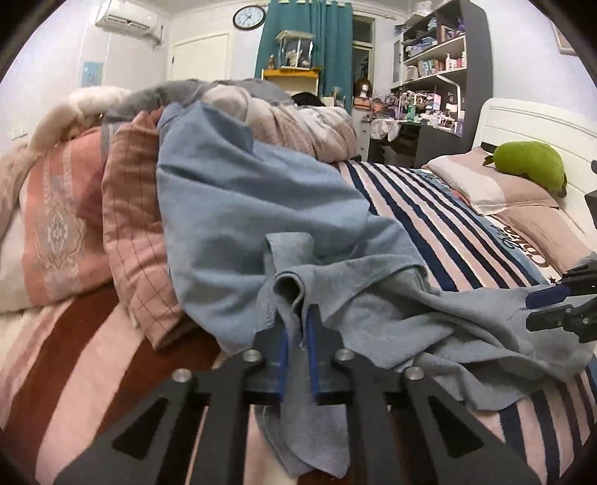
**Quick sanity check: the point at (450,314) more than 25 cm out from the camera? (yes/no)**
No.

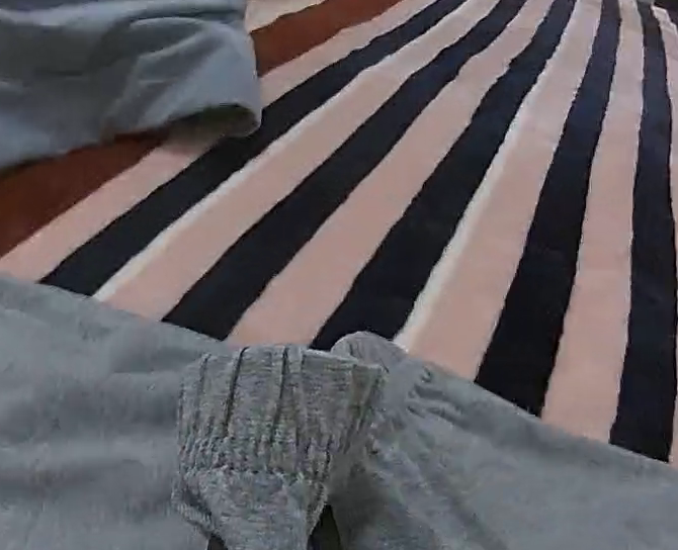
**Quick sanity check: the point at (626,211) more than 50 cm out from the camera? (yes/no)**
No.

